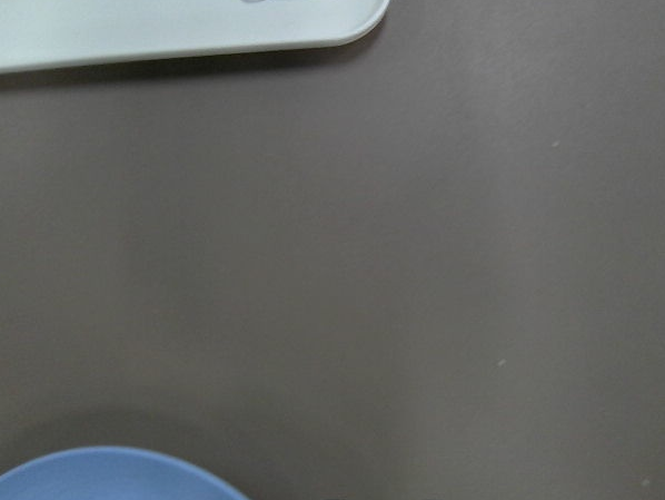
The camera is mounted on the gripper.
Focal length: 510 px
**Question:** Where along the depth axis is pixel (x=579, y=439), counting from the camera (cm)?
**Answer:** 25.3

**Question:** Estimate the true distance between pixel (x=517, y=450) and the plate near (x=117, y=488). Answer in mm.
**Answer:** 205

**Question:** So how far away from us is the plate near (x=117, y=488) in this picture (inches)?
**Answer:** 10.5

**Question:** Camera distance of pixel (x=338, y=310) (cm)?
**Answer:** 27.5

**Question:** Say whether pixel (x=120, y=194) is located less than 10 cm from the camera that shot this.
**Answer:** No

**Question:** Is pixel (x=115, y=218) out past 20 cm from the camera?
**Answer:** Yes

